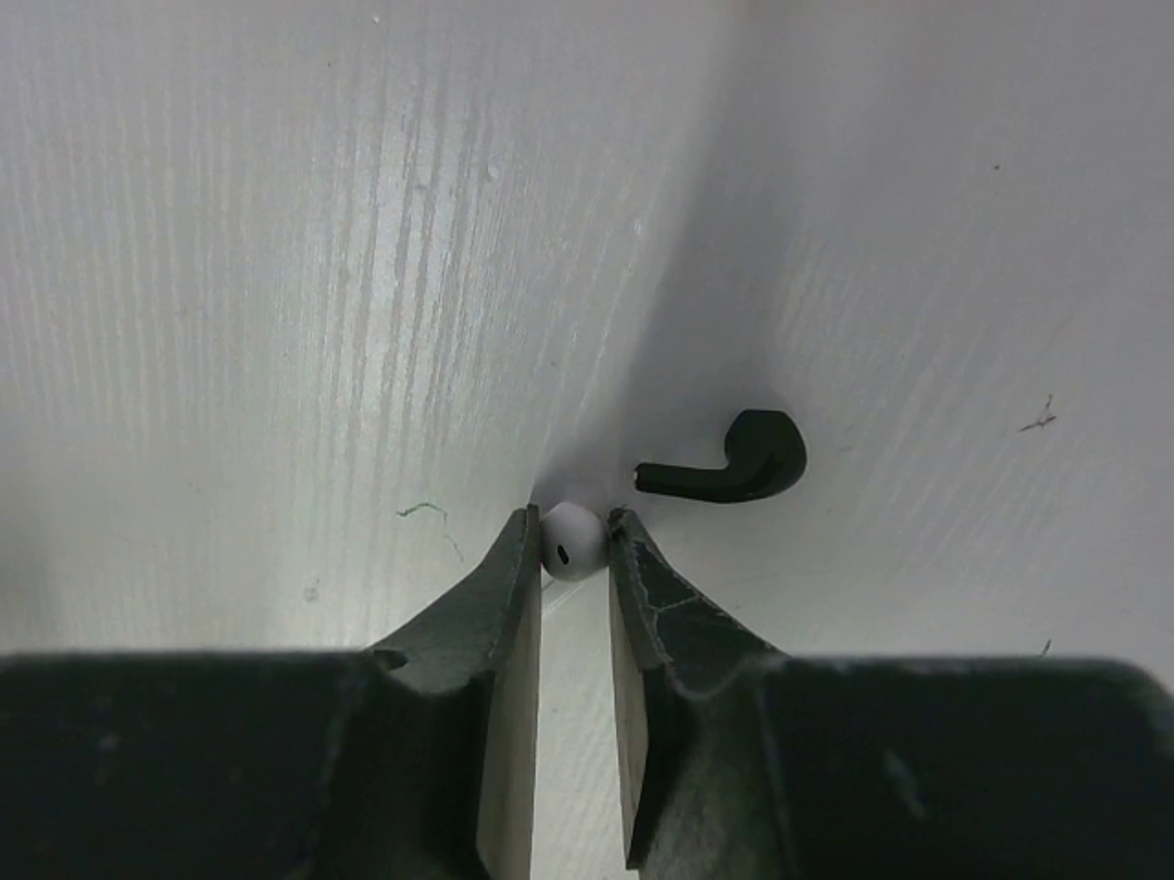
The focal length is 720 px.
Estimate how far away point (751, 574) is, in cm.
15.3
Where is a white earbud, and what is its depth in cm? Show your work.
Position in the image: (573, 530)
Edge pixels: (573, 503), (573, 580)
Size in pixels = 580 − 503 = 77 px
Physical size ≈ 1.6 cm
Distance = focal length × physical size ÷ size in pixels = 720 × 1.6 ÷ 77 = 15.0 cm
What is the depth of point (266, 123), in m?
0.123
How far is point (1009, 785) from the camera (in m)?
0.031
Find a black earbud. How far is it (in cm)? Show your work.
Position in the image: (764, 440)
Edge pixels: (674, 496), (798, 433)
Size in pixels = √((798 − 674)² + (496 − 433)²) = 139 px
Physical size ≈ 2.6 cm
Distance = focal length × physical size ÷ size in pixels = 720 × 2.6 ÷ 139 = 13.5 cm
